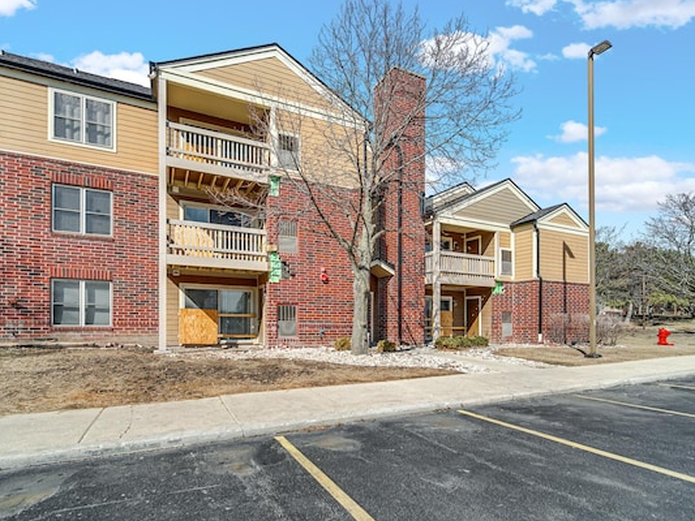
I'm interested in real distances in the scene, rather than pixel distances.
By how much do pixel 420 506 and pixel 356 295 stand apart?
9.64 metres

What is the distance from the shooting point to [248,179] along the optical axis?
48.8ft

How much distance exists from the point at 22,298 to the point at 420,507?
13679mm

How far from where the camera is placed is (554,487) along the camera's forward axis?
13.7 feet

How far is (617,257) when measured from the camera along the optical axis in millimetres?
37535

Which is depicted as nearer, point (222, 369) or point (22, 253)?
point (222, 369)

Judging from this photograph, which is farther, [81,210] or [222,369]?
[81,210]

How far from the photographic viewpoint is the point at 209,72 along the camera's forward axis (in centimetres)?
1464

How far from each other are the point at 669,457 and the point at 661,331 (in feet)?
55.9

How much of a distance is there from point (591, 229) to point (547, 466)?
11319 millimetres

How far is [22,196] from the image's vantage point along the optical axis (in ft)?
42.6

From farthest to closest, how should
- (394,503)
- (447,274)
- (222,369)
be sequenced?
(447,274) > (222,369) > (394,503)

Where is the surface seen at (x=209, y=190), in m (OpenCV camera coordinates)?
(-4.85, -2.45, 15.19)

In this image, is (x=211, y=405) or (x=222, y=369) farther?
(x=222, y=369)

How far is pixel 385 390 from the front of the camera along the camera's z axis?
8.41 metres

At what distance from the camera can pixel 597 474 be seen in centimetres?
452

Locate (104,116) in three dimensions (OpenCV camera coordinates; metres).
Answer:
(-8.09, -4.81, 14.41)

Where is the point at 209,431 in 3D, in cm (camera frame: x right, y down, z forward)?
(-181, 225, 568)

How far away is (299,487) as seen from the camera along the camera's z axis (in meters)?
4.18

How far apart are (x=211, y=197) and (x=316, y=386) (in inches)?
382

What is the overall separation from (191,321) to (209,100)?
776 centimetres

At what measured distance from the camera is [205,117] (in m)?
16.4

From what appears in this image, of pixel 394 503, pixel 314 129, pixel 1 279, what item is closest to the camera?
pixel 394 503
